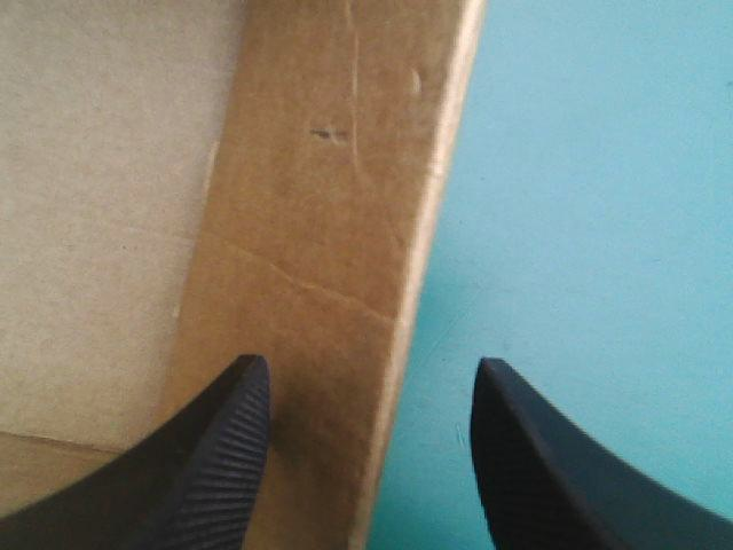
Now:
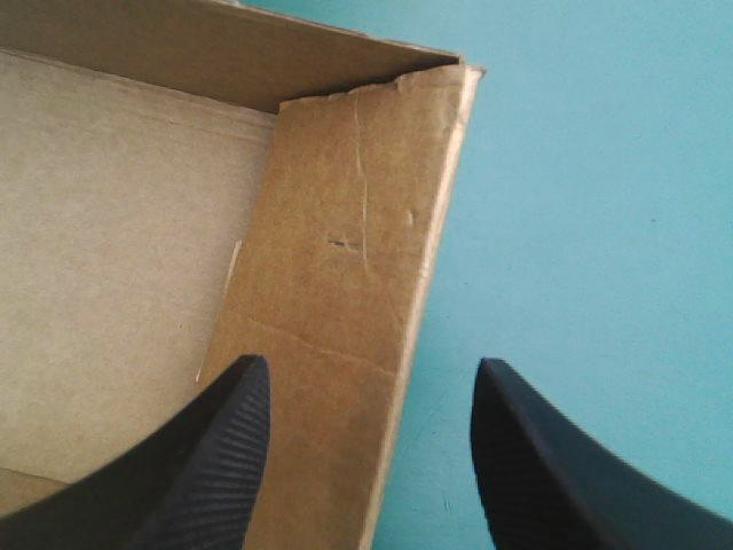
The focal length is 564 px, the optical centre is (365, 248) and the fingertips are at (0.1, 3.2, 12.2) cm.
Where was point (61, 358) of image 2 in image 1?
out of view
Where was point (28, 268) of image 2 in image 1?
out of view
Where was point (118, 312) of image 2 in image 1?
[43, 232]
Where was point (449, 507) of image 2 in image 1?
[461, 439]
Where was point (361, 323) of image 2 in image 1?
[349, 247]
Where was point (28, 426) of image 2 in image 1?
out of view
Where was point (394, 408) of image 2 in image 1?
[393, 367]
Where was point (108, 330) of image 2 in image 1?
[34, 255]
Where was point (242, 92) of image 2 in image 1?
out of view
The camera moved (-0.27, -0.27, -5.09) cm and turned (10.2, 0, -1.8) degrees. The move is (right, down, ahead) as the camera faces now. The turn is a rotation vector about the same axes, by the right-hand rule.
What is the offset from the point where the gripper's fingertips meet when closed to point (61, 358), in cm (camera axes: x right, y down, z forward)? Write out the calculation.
In image 1: out of view, so can't triangulate
Estimated depth ≈ 24.7 cm
Right of the camera ≈ -13.1 cm
Down from the camera ≈ 4.7 cm
From the fingertips = (right, down, depth) − fingertips = (-13.1, 4.7, 24.7) − (0.1, 3.2, 12.2) = (-13.2, 1.5, 12.5) cm
Would the fingertips close on that exact spot? no
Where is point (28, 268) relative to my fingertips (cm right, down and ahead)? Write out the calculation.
In image 1: out of view, so can't triangulate
Estimated depth ≈ 25.1 cm
Right of the camera ≈ -14.8 cm
Down from the camera ≈ 0.9 cm
From the fingertips = (right, down, depth) − fingertips = (-14.8, 0.9, 25.1) − (0.1, 3.2, 12.2) = (-14.9, -2.3, 12.9) cm
Would the fingertips close on that exact spot? no
